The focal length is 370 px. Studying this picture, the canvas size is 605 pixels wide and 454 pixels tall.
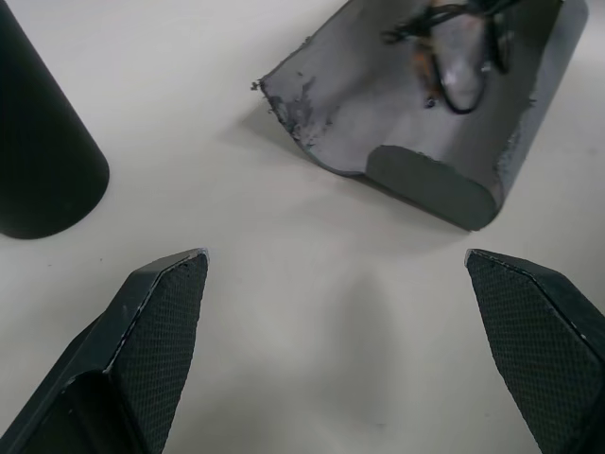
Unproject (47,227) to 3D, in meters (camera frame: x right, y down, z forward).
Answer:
(-0.123, 0.000, 0.177)

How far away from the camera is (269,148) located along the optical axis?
0.654 ft

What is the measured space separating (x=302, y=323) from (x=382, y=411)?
0.041 meters

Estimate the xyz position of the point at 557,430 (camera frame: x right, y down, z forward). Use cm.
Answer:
(4.5, 3.6, 6.5)

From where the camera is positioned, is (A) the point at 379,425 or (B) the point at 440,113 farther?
(B) the point at 440,113

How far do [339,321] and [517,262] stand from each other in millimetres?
73

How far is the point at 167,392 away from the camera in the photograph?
0.236 feet

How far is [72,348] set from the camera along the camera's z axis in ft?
0.201

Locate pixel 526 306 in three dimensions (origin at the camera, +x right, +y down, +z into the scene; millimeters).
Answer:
(45, 16, 75)

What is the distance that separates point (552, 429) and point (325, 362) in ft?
0.251

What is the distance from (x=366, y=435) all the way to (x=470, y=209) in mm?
92

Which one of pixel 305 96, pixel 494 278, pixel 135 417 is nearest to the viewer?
pixel 135 417

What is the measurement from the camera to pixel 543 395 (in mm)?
69

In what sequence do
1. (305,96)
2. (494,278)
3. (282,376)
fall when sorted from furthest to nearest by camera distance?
1. (305,96)
2. (282,376)
3. (494,278)

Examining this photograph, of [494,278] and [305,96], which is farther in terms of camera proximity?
[305,96]

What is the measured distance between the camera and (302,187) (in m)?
0.184

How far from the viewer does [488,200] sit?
0.458 feet

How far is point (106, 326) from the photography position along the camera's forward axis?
62 millimetres

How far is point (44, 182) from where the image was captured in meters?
0.161

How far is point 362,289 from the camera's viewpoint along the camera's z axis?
149 mm

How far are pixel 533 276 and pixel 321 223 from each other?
10.5cm

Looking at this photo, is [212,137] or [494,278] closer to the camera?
[494,278]
